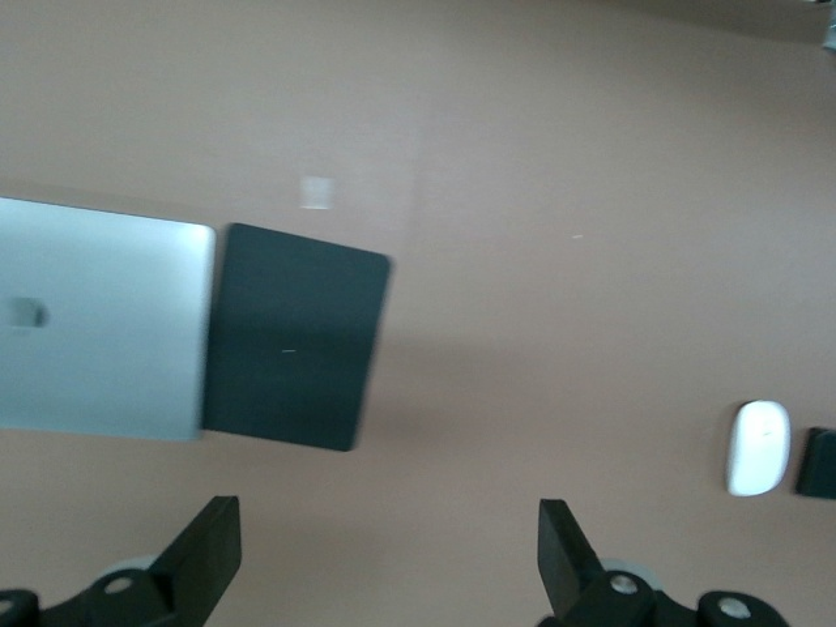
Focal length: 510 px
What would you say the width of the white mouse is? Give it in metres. about 0.065 metres
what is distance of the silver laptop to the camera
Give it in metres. about 0.462 metres
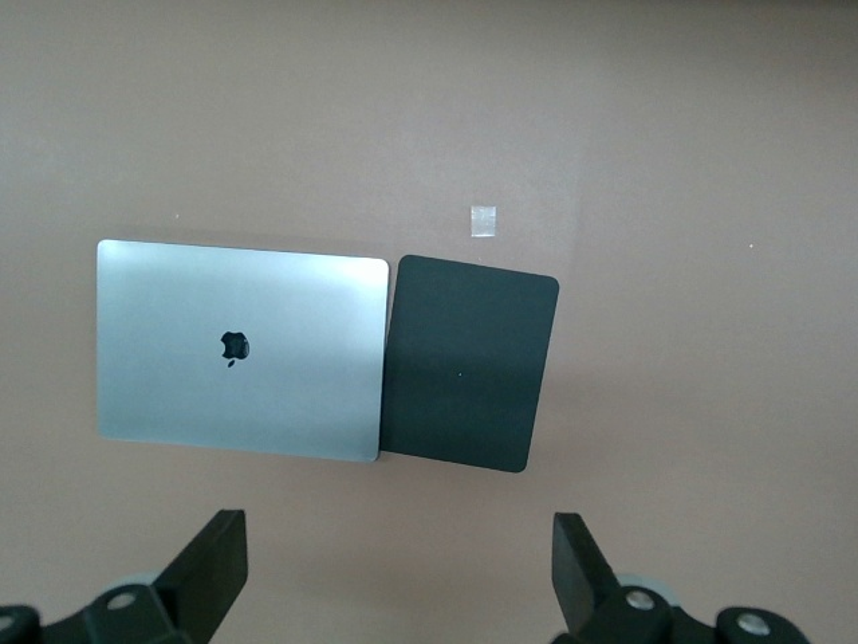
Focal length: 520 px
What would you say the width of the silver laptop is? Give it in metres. about 0.208 metres
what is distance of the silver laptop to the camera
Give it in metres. about 0.535 metres
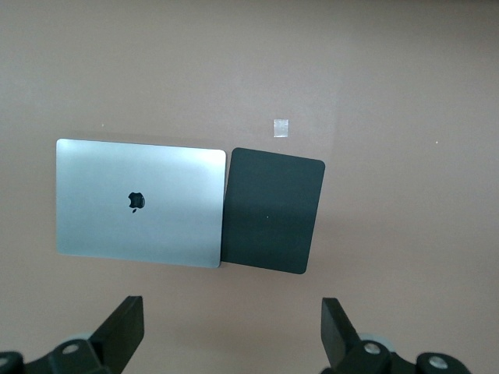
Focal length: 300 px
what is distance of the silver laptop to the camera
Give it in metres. about 0.535 metres
